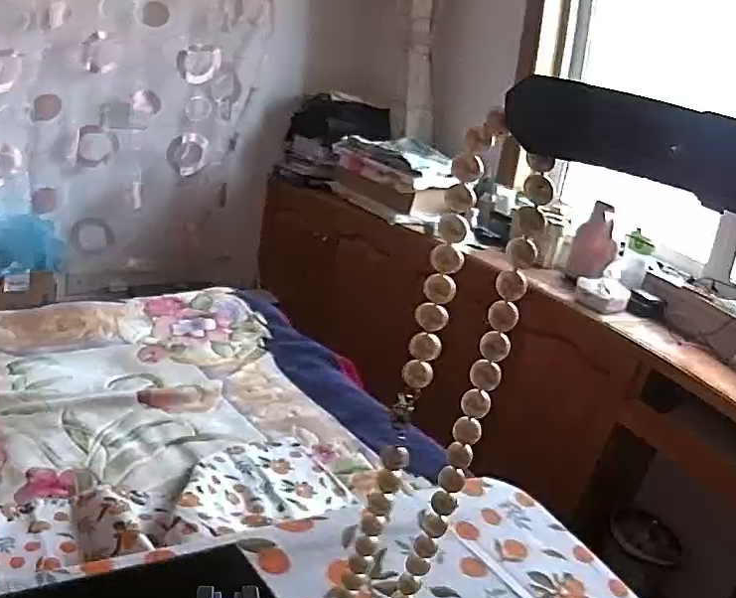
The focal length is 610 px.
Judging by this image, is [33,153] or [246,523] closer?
[246,523]

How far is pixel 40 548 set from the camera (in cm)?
60.8

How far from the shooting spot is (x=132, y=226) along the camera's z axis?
78.12 inches

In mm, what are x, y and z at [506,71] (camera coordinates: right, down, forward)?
(499, -796, 1980)

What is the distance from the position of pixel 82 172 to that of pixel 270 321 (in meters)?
0.92

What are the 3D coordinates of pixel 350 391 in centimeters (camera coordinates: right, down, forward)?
(-3.7, 19.1, 125.3)

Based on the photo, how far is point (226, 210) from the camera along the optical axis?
220.4 centimetres

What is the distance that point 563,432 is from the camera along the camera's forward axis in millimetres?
1422

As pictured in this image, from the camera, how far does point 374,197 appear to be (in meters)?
1.93

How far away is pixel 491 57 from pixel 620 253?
33.47 inches

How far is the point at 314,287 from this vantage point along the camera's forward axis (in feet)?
7.03

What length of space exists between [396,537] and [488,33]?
2.01 metres

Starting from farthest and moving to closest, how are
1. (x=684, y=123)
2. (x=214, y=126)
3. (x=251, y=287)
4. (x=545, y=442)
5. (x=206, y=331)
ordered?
(x=251, y=287) > (x=214, y=126) > (x=545, y=442) > (x=206, y=331) > (x=684, y=123)

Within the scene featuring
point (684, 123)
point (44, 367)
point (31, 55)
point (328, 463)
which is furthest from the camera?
point (31, 55)

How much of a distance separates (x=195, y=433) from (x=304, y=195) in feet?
4.41

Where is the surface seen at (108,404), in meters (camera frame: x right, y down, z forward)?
(-0.446, 0.174, 0.977)

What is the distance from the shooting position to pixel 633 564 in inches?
56.46

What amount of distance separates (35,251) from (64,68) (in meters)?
0.61

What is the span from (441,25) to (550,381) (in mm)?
1398

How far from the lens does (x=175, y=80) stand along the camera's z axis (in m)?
1.91

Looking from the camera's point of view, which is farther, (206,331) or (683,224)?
(683,224)

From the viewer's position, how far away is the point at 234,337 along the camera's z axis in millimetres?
1363

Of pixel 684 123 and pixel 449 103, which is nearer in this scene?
pixel 684 123
